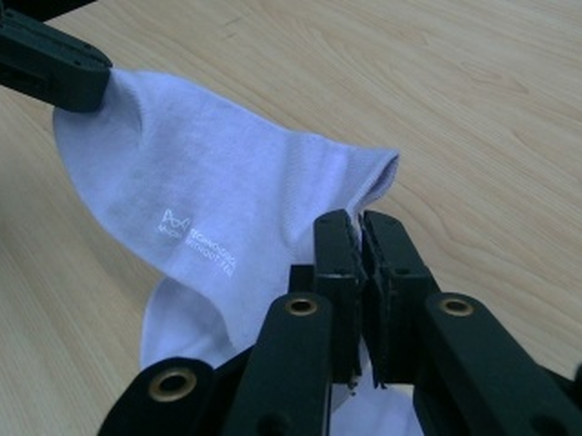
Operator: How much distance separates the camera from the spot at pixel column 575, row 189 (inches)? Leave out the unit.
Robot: 9.5
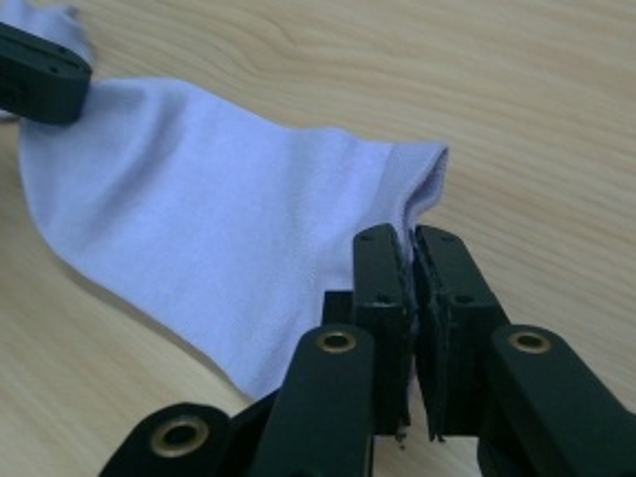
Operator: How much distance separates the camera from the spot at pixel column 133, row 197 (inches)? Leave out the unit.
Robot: 7.4
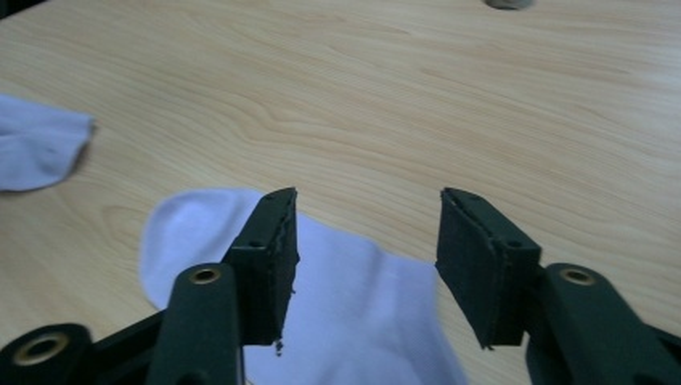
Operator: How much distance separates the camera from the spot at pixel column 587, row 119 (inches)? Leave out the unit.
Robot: 9.0
